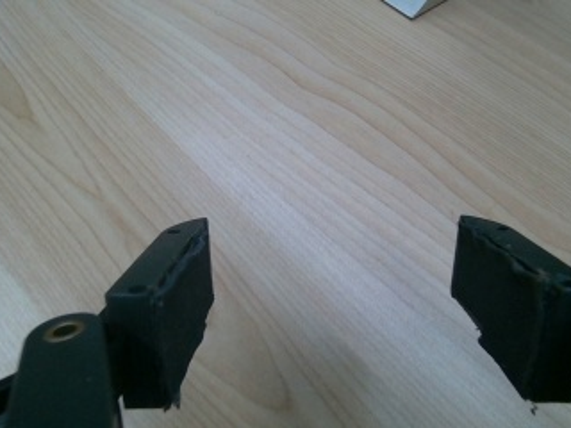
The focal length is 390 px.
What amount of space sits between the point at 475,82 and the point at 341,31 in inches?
3.18

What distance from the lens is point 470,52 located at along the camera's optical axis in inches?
8.84

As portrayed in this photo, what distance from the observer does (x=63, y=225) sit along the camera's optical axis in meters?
0.146

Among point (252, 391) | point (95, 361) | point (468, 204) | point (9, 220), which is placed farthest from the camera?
point (468, 204)

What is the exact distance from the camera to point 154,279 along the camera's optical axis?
0.219 ft

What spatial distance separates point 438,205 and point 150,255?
0.132 meters

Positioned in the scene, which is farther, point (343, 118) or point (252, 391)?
point (343, 118)

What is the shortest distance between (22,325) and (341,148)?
0.139 meters

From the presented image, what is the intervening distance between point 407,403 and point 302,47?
178 mm

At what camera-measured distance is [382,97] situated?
0.650ft

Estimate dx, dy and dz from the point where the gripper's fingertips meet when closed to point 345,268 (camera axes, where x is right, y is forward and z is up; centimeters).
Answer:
(1.0, 3.7, -1.2)

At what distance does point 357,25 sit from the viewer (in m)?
0.225

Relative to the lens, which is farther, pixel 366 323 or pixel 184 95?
pixel 184 95

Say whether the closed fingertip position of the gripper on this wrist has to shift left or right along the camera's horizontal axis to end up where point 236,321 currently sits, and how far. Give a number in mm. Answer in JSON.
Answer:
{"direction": "left", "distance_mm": 30}

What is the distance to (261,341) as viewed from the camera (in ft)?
0.435

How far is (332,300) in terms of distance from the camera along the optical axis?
0.467ft

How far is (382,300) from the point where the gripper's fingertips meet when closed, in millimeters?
47

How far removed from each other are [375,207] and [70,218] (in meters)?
0.120

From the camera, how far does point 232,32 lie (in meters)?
0.210

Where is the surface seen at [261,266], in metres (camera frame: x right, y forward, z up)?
(-0.009, 0.146, -0.020)

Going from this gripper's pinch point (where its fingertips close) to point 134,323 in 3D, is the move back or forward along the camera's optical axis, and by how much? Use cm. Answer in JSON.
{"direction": "back", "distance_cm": 4.8}

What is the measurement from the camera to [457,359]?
13.6cm

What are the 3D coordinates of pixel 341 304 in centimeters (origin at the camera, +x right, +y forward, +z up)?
(2.1, 14.2, -3.3)

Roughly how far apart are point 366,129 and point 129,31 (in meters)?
0.132

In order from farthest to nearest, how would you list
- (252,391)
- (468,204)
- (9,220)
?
1. (468,204)
2. (9,220)
3. (252,391)

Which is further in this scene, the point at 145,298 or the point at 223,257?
the point at 223,257

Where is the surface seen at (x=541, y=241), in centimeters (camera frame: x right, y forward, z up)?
(11.2, 16.4, -1.2)
